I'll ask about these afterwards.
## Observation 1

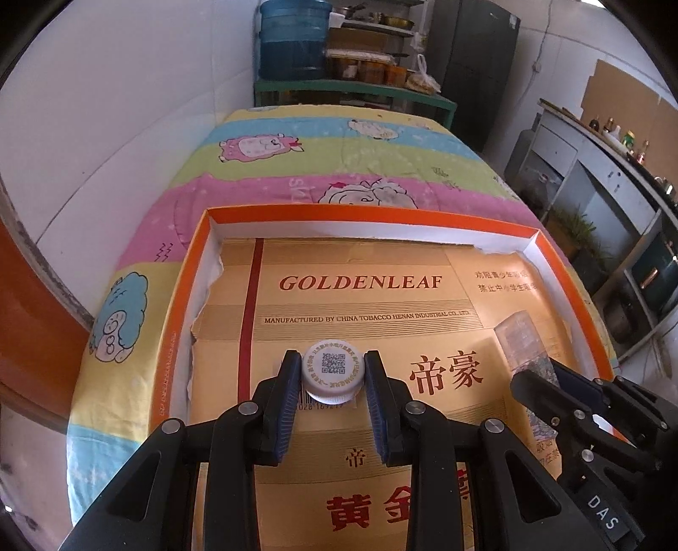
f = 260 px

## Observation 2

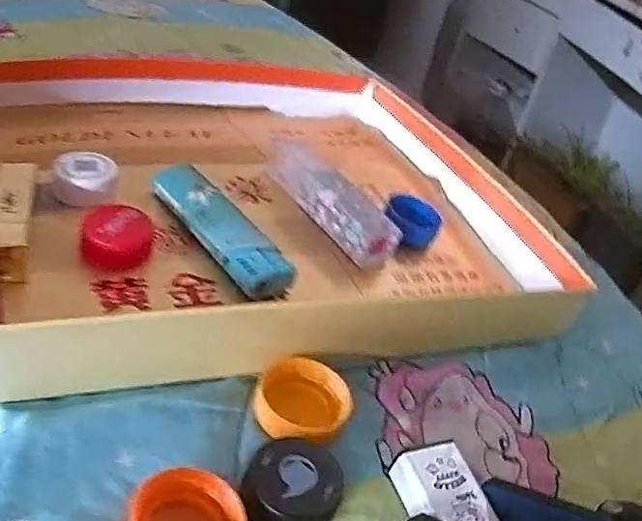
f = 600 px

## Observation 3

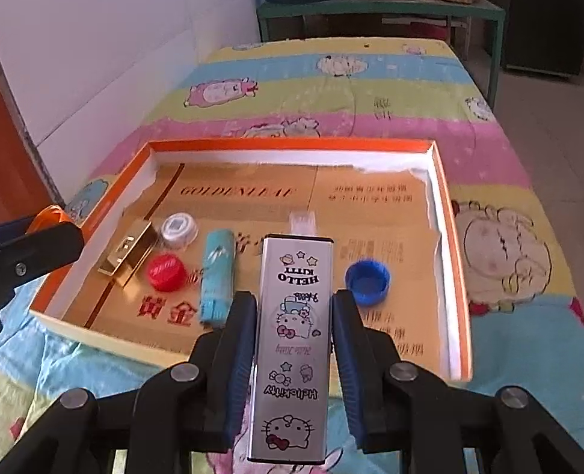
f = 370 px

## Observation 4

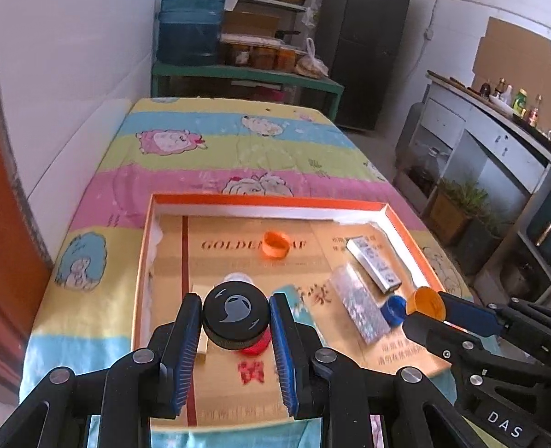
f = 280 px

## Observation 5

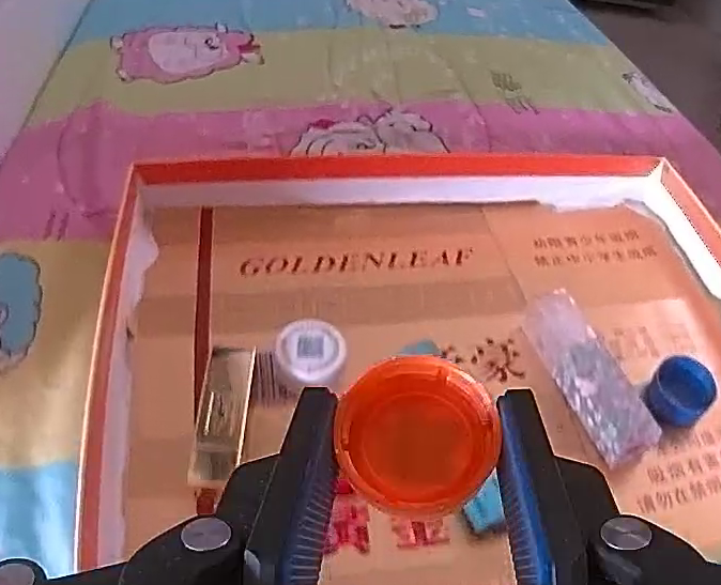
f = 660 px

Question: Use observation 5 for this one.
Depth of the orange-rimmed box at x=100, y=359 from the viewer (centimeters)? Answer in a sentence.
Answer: The orange-rimmed box at x=100, y=359 appears at a camera distance of 23.3cm.

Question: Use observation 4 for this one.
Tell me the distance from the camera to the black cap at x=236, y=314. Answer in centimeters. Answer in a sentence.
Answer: In camera coordinates, the black cap at x=236, y=314 has a depth of 11.3cm.

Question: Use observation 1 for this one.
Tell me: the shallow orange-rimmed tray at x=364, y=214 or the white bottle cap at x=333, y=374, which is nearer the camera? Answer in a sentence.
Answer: Of the shallow orange-rimmed tray at x=364, y=214 and the white bottle cap at x=333, y=374, the lower depth value goes to the white bottle cap.

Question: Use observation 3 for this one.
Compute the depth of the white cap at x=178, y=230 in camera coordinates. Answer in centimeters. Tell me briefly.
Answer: The camera depth at the white cap at x=178, y=230 is 29.1cm.

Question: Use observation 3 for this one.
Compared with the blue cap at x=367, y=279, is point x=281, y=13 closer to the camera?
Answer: no

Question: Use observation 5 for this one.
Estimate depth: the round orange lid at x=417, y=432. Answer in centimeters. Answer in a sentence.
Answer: The distance between the lens and the round orange lid at x=417, y=432 is 12.0cm.

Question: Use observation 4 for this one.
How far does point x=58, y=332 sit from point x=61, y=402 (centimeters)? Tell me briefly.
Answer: The 3D distance between point x=61, y=402 and point x=58, y=332 comes to 18.3cm.

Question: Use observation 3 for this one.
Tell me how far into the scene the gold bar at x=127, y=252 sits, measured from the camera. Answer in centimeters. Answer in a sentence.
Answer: The estimated depth of the gold bar at x=127, y=252 from the camera is 27.6cm.

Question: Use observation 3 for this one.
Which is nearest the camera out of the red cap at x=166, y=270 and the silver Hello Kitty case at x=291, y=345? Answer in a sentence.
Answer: For the red cap at x=166, y=270 versus the silver Hello Kitty case at x=291, y=345, closer to the camera is the silver Hello Kitty case.

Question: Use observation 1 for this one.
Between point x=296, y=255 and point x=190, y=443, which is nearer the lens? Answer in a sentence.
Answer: Comparing how far point x=190, y=443 and point x=296, y=255 are from the camera, the nearer is point x=190, y=443.

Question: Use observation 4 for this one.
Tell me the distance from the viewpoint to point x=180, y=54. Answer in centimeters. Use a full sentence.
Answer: The distance between the camera and point x=180, y=54 comes out to 92.9cm.

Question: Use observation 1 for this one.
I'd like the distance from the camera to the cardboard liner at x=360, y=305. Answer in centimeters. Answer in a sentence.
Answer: The camera sees the cardboard liner at x=360, y=305 at a depth of 16.2cm.

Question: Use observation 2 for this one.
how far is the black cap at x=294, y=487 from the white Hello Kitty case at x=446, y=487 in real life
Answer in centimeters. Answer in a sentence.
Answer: The Euclidean distance from the white Hello Kitty case at x=446, y=487 to the black cap at x=294, y=487 measures 5.1cm.

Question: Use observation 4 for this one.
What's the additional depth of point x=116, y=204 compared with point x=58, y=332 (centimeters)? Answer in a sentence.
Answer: The depth gap between point x=58, y=332 and the farther point x=116, y=204 is 12.9cm.

